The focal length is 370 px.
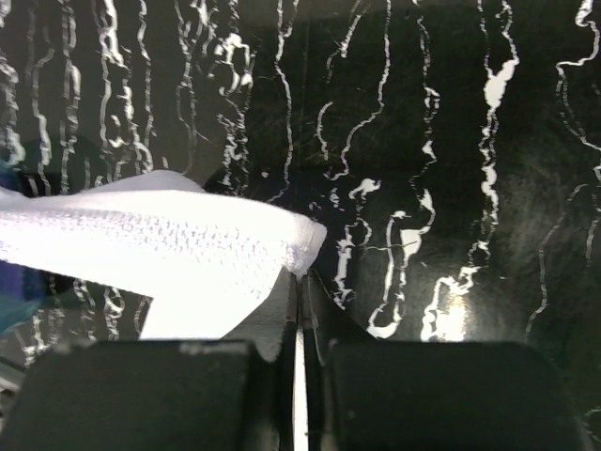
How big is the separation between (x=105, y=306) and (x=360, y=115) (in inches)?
13.26

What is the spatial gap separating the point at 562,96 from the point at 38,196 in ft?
1.619

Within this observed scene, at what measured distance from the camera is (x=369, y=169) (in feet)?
0.843

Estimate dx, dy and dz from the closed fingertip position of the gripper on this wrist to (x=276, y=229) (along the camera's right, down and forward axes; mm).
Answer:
(-9, -19, 0)

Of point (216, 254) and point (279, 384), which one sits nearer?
point (279, 384)

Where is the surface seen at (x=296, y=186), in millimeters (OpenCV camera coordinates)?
(-6, -33, 282)

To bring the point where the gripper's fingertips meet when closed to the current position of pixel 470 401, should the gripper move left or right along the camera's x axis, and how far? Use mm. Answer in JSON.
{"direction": "right", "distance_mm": 16}

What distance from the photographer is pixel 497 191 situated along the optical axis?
0.228 meters

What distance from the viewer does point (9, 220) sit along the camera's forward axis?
19.7 cm

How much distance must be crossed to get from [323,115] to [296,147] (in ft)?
0.103

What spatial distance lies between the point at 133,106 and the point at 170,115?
0.044 meters

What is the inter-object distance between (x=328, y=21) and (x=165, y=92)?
15.2cm

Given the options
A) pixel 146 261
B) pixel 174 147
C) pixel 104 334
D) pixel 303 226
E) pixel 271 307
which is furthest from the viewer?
pixel 104 334

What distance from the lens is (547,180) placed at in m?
0.216

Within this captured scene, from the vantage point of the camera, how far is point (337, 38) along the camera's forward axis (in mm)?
249

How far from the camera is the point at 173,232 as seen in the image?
0.168 meters

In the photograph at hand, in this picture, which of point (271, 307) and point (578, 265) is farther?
point (578, 265)

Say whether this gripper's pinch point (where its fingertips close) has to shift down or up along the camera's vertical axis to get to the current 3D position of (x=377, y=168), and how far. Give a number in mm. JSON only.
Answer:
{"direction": "up", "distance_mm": 61}

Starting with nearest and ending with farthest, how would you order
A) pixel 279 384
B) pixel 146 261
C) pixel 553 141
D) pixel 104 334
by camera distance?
pixel 279 384
pixel 146 261
pixel 553 141
pixel 104 334

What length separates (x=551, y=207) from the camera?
8.56 inches

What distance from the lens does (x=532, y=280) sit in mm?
228

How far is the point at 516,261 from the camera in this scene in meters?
0.230

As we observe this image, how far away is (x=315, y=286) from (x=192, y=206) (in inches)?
3.07

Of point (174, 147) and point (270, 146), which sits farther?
point (174, 147)

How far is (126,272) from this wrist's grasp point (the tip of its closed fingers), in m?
0.094

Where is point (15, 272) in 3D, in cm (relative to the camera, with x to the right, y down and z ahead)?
(-31.0, 4.7, 39.1)

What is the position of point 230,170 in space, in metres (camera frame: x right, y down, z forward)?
(-0.061, -0.049, 0.303)
